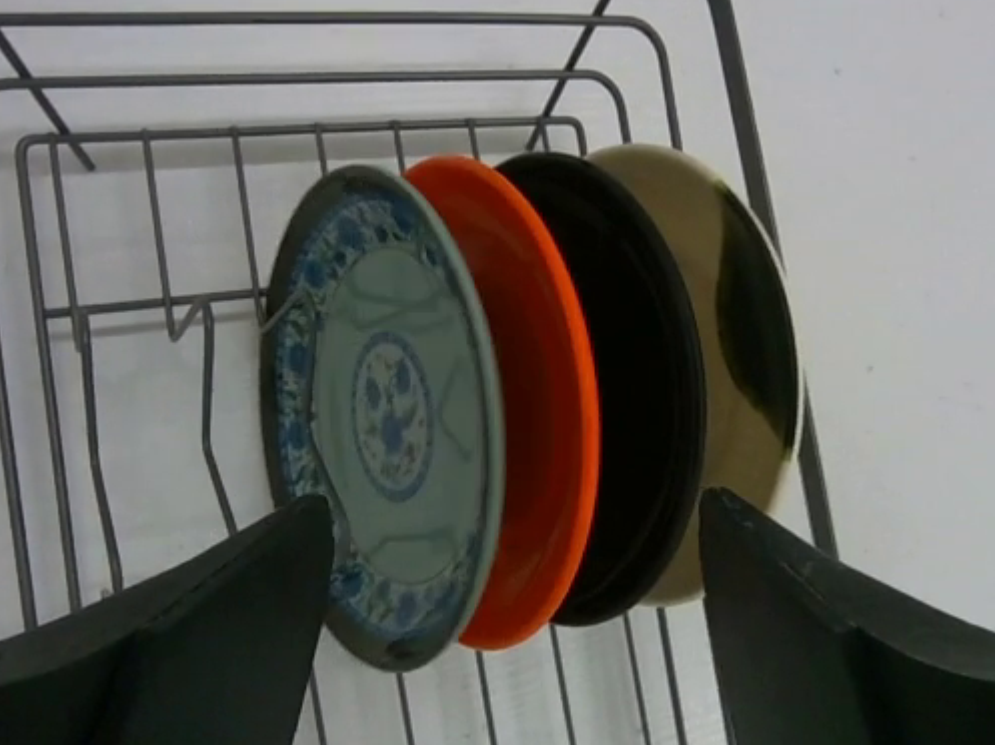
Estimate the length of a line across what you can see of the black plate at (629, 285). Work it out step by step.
True span ≈ 12.1 cm
Opposite edges: (588, 163), (640, 596)
Span in pixels = √((640 - 588)² + (596 - 163)²) = 436 px
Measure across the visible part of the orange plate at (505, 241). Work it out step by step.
True span ≈ 12.2 cm
Opposite edges: (488, 167), (541, 624)
Span in pixels = √((541 - 488)² + (624 - 167)²) = 460 px
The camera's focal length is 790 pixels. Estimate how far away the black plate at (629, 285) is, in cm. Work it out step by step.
Distance = focal length · true span / span in pixels = 790 · 12.1 / 436 = 21.9 cm
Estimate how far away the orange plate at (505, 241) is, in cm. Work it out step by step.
Distance = focal length · true span / span in pixels = 790 · 12.2 / 460 = 21.0 cm
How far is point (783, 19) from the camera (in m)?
0.40
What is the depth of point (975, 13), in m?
0.44
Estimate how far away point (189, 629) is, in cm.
9.1
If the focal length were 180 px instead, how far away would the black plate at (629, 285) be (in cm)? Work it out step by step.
Distance = focal length · true span / span in pixels = 180 · 12.1 / 436 = 5.0 cm
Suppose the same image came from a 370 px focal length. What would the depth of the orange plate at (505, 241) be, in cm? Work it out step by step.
Distance = focal length · true span / span in pixels = 370 · 12.2 / 460 = 9.8 cm
